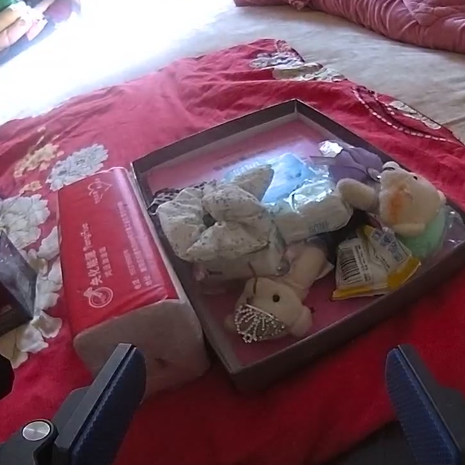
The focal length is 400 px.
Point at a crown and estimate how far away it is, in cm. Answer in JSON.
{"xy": [258, 324], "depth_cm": 24.9}
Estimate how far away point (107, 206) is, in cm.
28.9
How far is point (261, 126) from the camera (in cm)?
48.5
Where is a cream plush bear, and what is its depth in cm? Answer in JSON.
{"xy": [410, 204], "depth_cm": 25.5}
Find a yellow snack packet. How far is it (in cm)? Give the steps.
Location: (366, 260)
Edges: (336, 260), (416, 269)
Span in the image = √((416 − 336)² + (269 − 260)²) = 81 px
Actual span ≈ 5.9 cm
Distance from the camera = focal length × actual span ÷ span in the image = 400 × 5.9 ÷ 81 = 29.1 cm
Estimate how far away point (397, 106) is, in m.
0.481
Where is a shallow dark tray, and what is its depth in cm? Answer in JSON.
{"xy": [323, 336], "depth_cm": 24.8}
